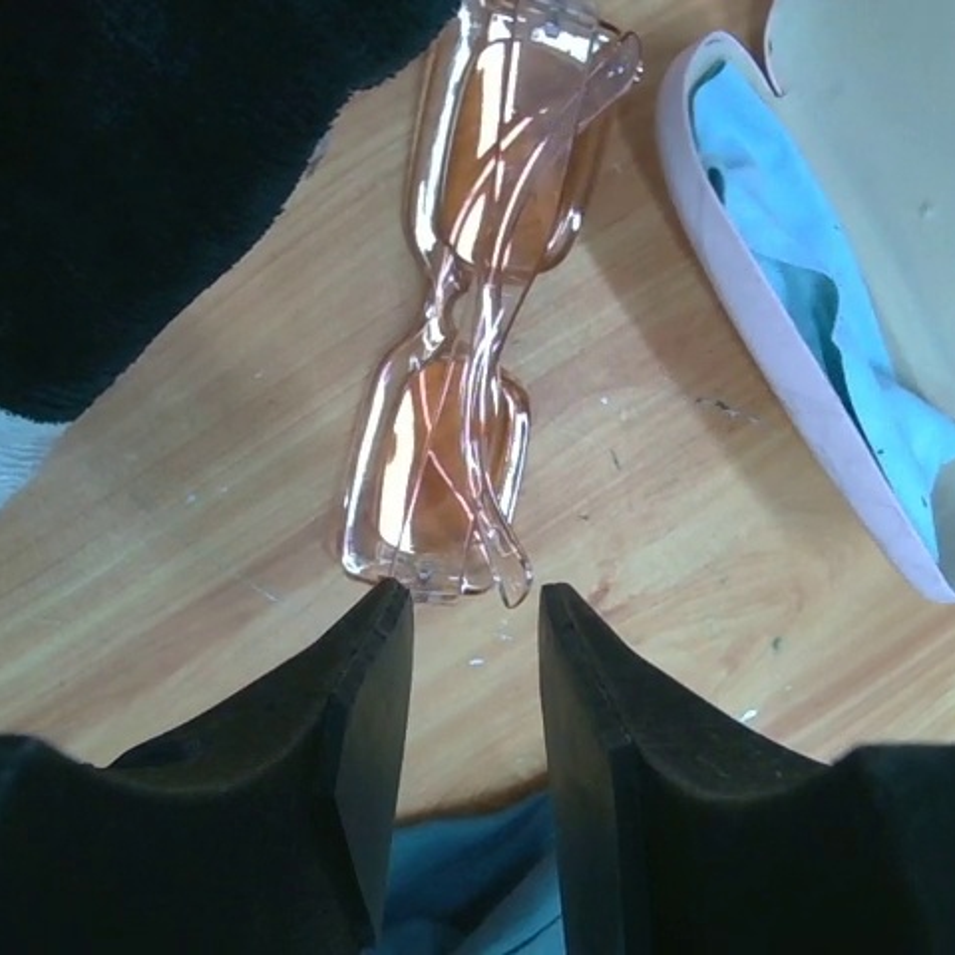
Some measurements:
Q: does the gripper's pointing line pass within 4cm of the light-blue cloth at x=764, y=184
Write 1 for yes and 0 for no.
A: 0
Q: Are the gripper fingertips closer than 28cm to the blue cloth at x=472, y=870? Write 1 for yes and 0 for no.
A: 1
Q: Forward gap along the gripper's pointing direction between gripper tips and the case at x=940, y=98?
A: 13.8cm.
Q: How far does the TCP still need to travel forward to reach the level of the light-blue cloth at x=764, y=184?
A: 11.2cm.
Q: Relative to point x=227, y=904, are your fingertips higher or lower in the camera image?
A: Higher.
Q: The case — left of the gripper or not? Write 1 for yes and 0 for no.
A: 0
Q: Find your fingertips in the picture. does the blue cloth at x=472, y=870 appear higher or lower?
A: Lower.
